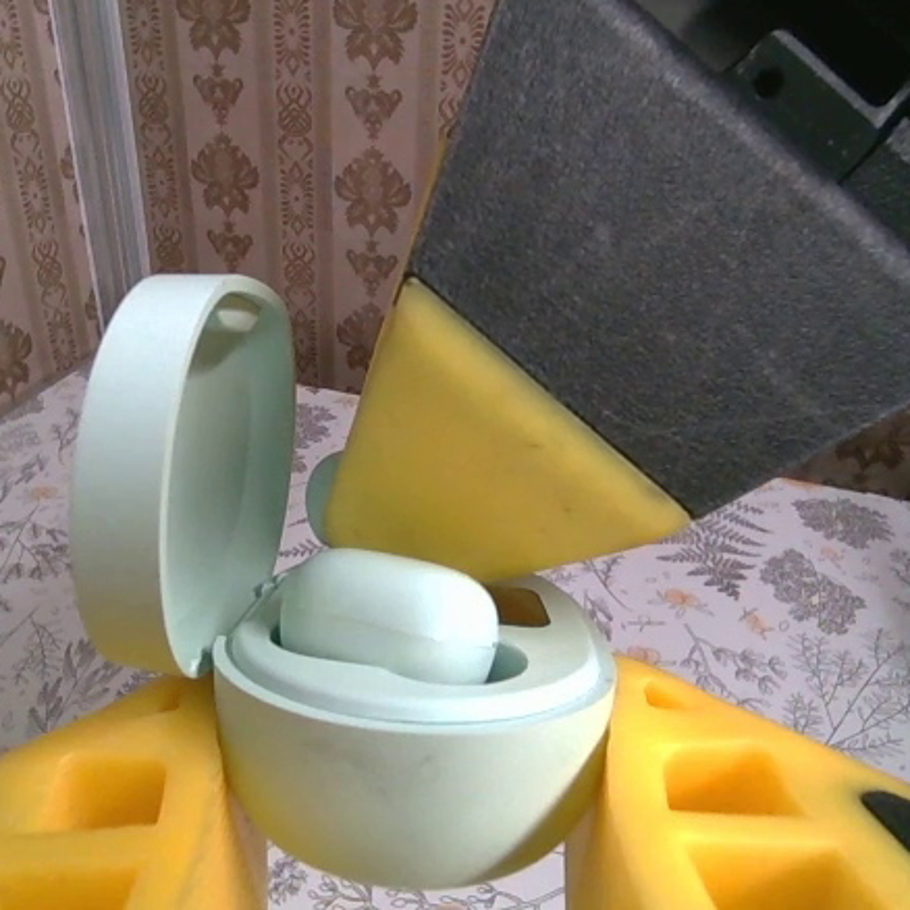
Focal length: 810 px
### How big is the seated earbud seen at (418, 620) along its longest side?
approximately 0.02 m

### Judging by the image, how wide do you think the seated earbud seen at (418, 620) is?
approximately 0.01 m

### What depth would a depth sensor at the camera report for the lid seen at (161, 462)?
approximately 0.06 m

